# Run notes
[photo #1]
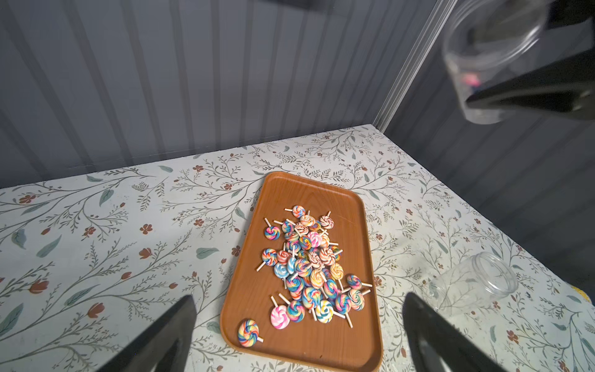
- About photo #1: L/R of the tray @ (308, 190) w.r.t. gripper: right
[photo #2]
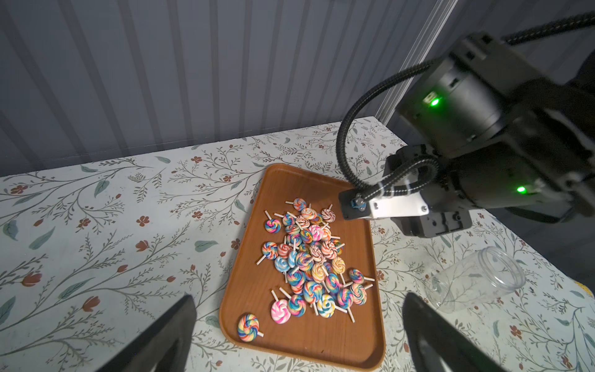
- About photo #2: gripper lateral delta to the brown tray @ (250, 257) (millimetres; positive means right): -70
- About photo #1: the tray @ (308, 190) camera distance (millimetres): 458
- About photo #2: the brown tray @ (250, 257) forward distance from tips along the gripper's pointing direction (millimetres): 172
